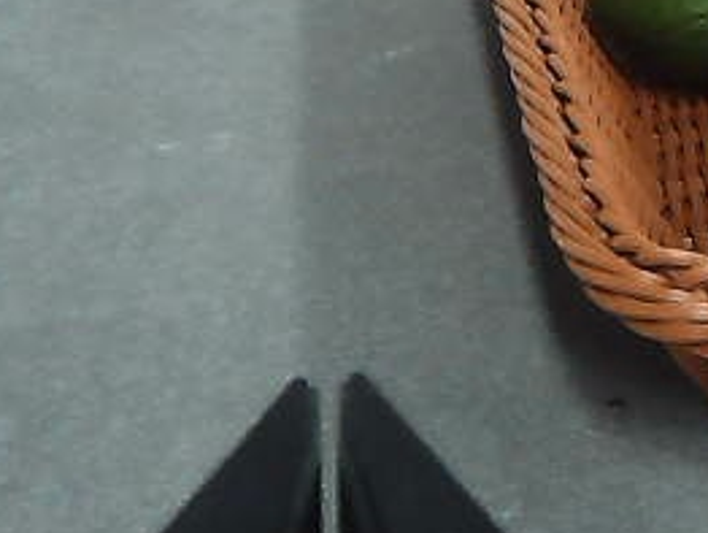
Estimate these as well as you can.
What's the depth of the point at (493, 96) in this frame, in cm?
I'd say 36.9 centimetres.
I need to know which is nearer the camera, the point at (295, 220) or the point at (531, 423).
The point at (531, 423), by the look of it.
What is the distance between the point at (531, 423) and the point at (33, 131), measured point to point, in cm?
19.2 centimetres
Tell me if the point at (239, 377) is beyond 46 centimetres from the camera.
no
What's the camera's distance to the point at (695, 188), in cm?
That's 30.9 centimetres.
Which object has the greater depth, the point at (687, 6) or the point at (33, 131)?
The more distant is the point at (33, 131).
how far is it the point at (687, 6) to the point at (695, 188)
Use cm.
~4.7 centimetres
